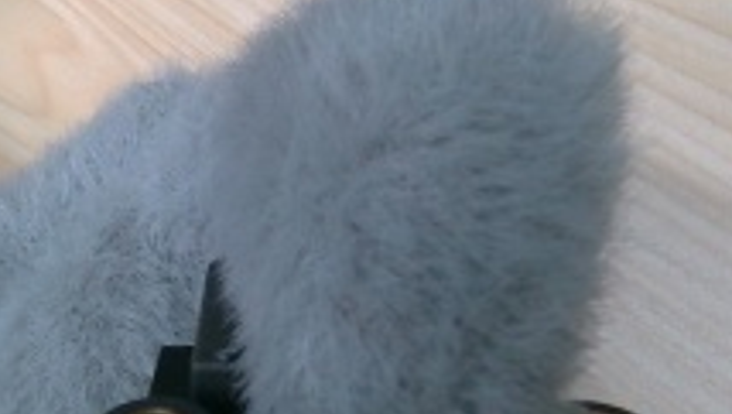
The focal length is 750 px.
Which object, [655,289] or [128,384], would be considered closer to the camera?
[128,384]

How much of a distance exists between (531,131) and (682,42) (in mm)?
129

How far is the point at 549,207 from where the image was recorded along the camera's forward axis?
3.07 inches

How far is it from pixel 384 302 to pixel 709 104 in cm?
13.7

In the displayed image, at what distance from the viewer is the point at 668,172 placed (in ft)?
0.589

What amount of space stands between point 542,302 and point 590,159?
16 mm

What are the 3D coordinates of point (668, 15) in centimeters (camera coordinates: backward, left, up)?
(-19.5, -7.2, 4.6)

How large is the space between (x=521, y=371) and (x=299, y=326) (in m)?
0.023

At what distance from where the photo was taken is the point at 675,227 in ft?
0.573

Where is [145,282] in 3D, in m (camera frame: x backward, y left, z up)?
(-0.156, 0.048, -0.016)

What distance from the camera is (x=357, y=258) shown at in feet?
0.258

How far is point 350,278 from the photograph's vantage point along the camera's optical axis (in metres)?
0.078

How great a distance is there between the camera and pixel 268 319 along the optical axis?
8.3 centimetres

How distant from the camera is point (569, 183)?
79 mm

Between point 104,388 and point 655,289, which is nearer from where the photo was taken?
point 104,388

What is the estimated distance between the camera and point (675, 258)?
6.77 inches

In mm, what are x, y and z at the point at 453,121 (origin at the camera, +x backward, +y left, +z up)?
(-81, -9, 9)

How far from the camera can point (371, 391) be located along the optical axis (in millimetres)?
73

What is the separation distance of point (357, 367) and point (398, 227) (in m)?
0.015
